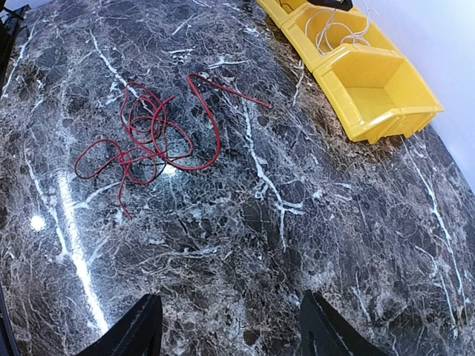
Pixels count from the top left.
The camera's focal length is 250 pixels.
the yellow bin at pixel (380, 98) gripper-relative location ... 25.7 centimeters right, 5.2 centimeters up and 33.5 centimeters forward
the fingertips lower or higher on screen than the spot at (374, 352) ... higher
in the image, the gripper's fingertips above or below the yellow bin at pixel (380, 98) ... below
